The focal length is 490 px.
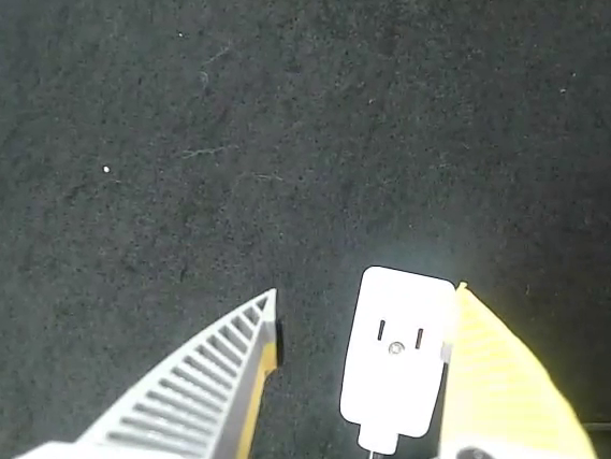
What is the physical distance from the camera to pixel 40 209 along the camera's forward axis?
17.9 cm

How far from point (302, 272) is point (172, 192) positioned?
5.5cm

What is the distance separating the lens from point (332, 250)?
173mm

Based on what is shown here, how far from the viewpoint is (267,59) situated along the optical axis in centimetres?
18.1

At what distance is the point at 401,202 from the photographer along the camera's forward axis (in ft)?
0.570

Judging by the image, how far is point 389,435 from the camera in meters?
0.141

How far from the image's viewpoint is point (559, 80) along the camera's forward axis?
0.176 m

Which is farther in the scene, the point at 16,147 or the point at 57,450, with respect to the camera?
the point at 16,147

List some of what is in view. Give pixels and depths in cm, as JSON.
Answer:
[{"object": "outlet socket", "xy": [397, 354], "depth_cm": 13.8}]

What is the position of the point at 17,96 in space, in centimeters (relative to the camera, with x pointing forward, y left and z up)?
(18.4, 10.8, 5.0)

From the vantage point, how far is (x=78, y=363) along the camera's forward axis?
0.173 meters

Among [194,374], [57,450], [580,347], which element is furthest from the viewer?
[580,347]

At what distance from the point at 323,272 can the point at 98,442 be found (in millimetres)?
104

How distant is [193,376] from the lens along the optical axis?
0.095 metres

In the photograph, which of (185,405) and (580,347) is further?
(580,347)

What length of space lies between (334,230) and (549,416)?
0.101 meters

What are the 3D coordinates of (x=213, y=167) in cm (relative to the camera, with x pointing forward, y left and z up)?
(17.8, 3.4, 2.3)

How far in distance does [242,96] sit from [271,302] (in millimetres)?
91
